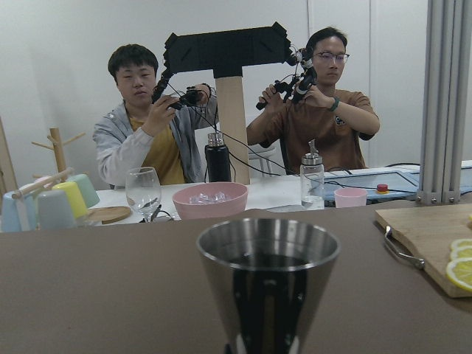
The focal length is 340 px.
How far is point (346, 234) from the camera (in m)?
0.550
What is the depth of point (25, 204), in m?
0.756
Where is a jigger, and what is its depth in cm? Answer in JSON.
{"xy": [256, 307], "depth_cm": 16.5}
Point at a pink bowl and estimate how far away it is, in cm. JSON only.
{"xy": [203, 210], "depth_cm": 78.6}
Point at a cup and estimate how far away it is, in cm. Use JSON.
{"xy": [348, 197], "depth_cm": 79.6}
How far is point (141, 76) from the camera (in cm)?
146.1
